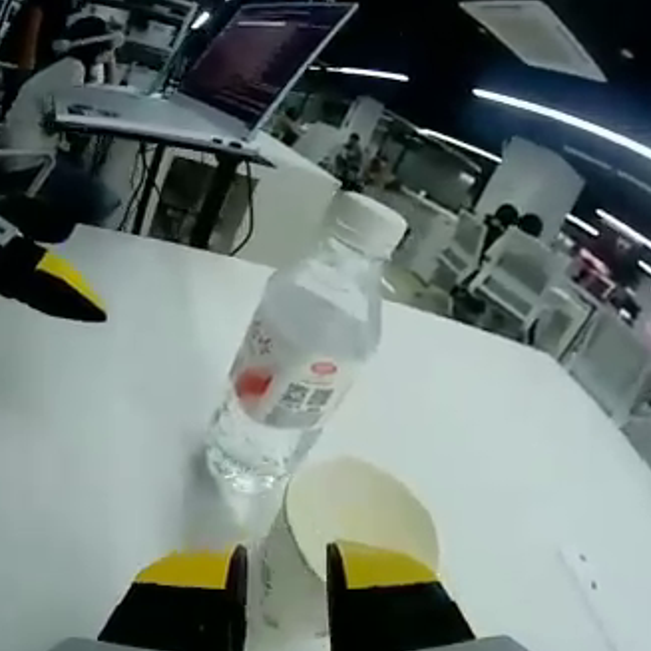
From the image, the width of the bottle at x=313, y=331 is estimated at 5.4 cm.
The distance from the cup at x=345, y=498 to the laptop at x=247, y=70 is 58.3 cm.
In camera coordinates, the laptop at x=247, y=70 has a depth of 50.6 cm.
